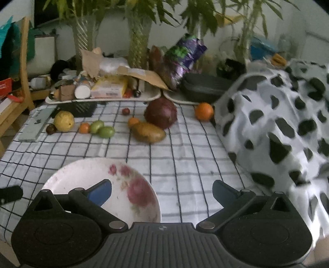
Question: Tell me how wide the orange at pixel (204, 111) is. Give it in mm.
Answer: 53 millimetres.

Question: What is the true length of the brown oblong fruit at pixel (148, 132), not its size in pixels, in mm?
Answer: 76 millimetres.

Question: 100 millimetres wide hole, the brown oblong fruit at pixel (148, 132) pass or not
Answer: Yes.

Question: When you look at this picture and think about how far things are from the camera, which would you say is nearer, the orange at pixel (204, 111) or the brown oblong fruit at pixel (148, 132)?
Answer: The brown oblong fruit.

Question: How much distance lies between the cow-print blanket at pixel (277, 124) and the yellow round fruit at pixel (64, 120), point to point, in mm?
Answer: 525 millimetres.

